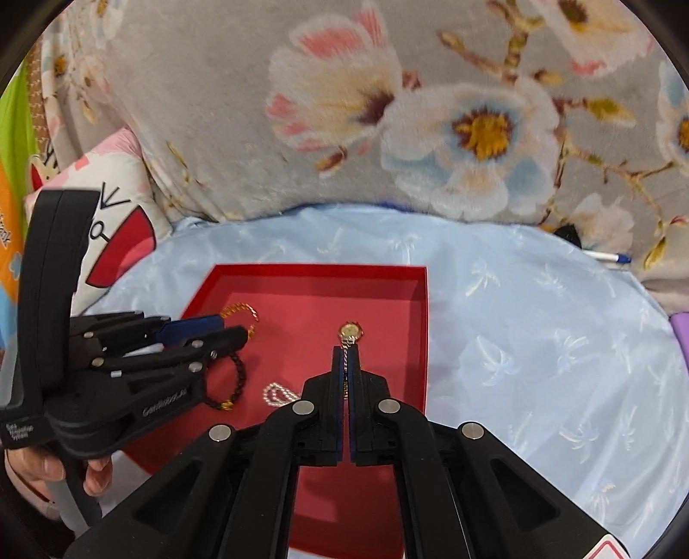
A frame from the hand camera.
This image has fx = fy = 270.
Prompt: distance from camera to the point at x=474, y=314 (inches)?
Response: 9.2

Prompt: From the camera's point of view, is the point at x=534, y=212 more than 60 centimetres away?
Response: no

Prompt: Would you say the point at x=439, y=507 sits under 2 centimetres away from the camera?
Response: no

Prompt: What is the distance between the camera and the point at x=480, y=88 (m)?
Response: 0.182

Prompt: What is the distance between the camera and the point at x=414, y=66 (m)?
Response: 0.188

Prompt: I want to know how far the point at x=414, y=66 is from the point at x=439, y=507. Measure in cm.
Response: 30.9

